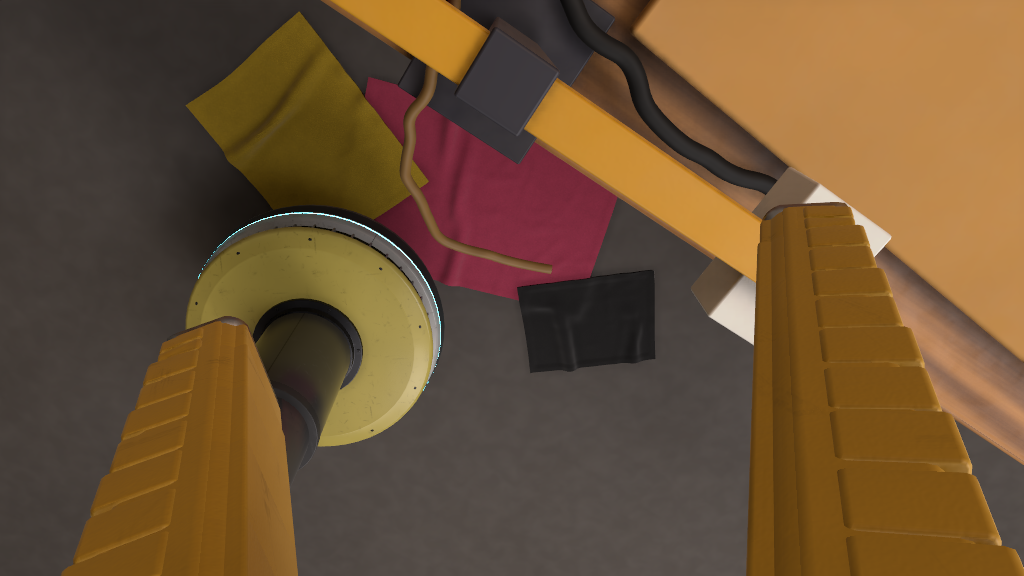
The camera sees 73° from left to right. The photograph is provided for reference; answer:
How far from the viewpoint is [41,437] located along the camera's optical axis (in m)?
1.630

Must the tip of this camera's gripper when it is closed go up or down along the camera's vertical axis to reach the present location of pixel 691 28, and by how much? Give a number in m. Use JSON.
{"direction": "up", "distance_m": 0.212}

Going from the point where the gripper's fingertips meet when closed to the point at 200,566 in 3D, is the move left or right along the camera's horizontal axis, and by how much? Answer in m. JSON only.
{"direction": "left", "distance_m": 0.037}

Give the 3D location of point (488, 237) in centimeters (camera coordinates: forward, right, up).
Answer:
(144.8, -5.0, 10.6)

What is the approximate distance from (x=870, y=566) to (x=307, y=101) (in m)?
1.397

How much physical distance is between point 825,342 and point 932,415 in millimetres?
21

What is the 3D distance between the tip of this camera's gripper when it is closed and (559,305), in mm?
1339

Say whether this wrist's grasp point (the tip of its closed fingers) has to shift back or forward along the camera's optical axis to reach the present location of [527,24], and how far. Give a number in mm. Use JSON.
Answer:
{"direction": "forward", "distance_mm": 375}

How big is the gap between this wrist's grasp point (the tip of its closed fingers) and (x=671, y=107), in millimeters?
471

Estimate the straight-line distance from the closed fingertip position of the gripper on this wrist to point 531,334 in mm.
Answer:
1374

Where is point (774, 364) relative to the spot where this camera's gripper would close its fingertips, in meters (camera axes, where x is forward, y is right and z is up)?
(-0.067, 0.040, -0.005)

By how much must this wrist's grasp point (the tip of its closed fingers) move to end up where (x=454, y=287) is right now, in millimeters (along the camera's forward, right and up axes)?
(1328, -124, 7)

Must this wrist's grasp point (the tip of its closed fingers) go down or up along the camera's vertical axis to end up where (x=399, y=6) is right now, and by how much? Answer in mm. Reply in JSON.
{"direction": "up", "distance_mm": 145}

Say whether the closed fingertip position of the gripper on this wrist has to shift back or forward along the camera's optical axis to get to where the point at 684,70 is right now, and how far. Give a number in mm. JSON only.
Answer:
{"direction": "forward", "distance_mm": 388}

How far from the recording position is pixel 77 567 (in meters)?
0.087

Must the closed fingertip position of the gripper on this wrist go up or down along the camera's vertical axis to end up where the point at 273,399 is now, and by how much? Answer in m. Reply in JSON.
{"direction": "down", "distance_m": 0.021}

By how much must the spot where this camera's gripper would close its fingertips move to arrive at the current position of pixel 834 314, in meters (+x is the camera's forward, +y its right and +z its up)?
(-0.063, 0.051, 0.002)

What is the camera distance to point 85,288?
4.871 feet

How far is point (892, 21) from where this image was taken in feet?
1.788

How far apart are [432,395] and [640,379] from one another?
19.09 inches
